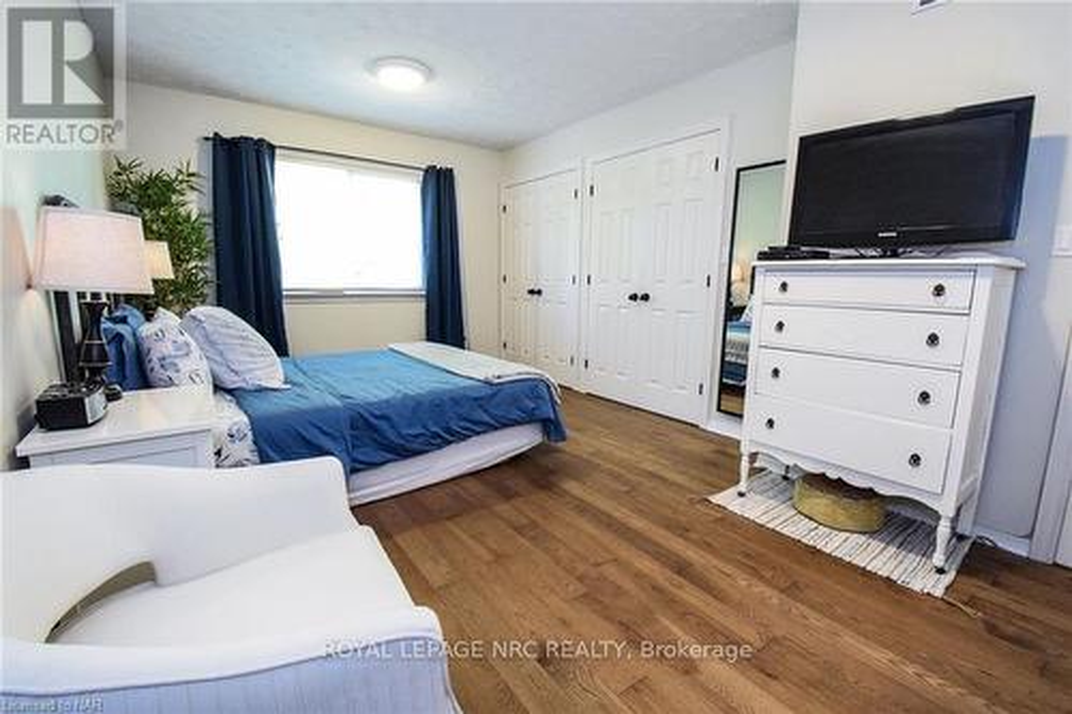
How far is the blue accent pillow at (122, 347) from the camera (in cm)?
193.2
